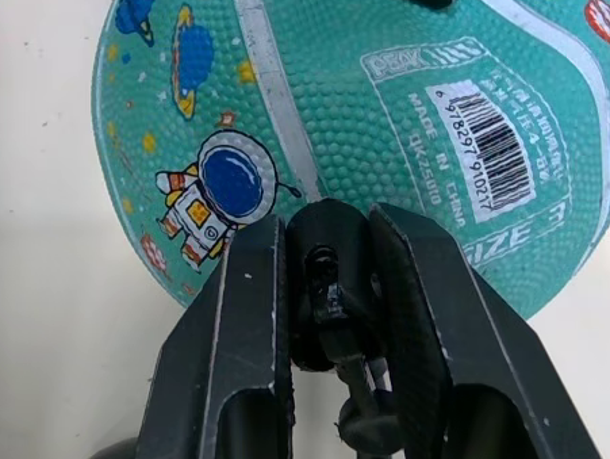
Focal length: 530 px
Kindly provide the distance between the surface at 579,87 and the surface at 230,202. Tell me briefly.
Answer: Somewhere around 3 inches.
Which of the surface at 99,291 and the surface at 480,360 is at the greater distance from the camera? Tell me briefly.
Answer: The surface at 99,291, I'd say.
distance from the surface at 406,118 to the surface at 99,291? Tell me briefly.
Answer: approx 6 inches
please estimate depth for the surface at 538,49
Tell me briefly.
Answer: Roughly 5 inches from the viewpoint.
